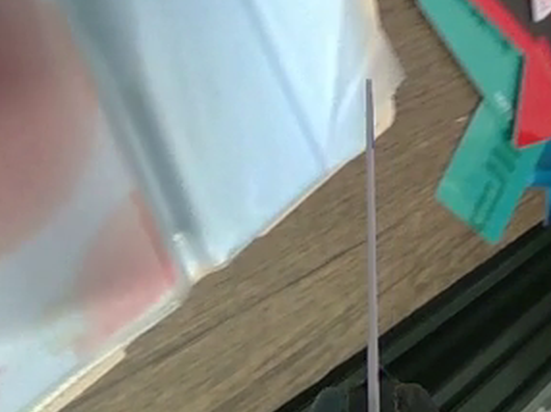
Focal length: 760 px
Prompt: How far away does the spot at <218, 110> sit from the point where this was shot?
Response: roughly 17.2 cm

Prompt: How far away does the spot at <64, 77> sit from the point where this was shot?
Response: roughly 14.5 cm

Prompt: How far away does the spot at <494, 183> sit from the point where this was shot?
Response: roughly 28.0 cm

